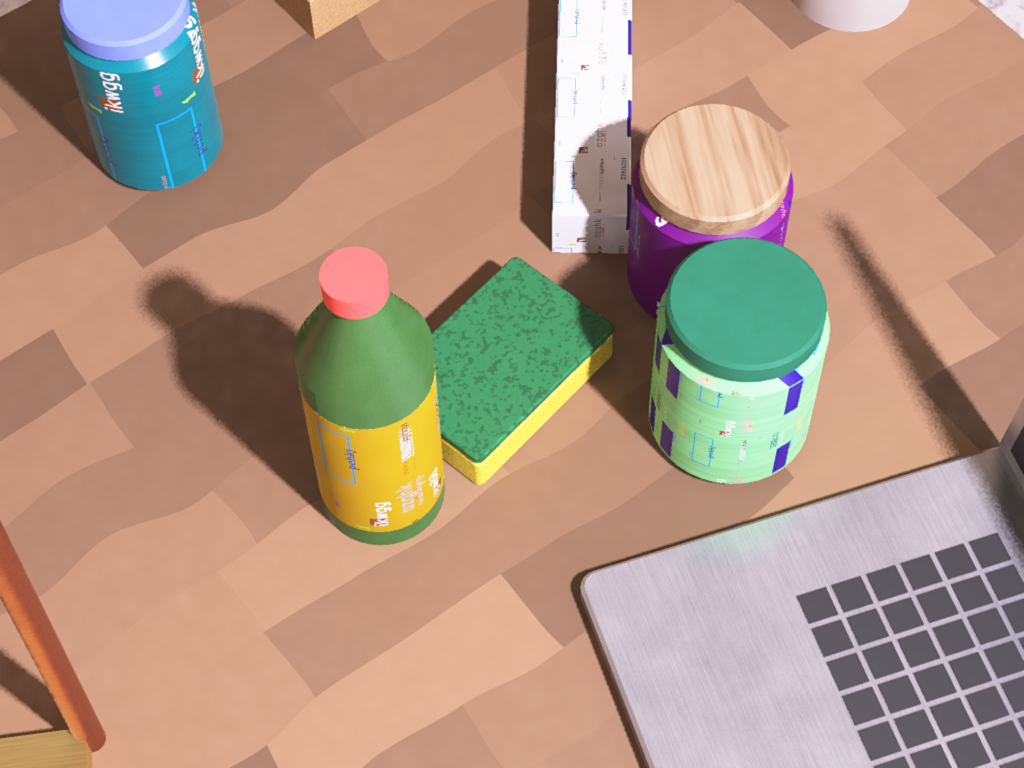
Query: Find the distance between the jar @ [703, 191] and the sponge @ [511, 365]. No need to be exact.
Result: 137mm.
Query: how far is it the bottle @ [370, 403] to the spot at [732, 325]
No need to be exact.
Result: 183mm.
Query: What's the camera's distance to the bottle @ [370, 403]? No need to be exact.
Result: 914mm.
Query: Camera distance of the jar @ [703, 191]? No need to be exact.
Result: 1017mm.
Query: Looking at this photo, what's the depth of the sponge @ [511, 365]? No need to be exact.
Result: 1054mm.
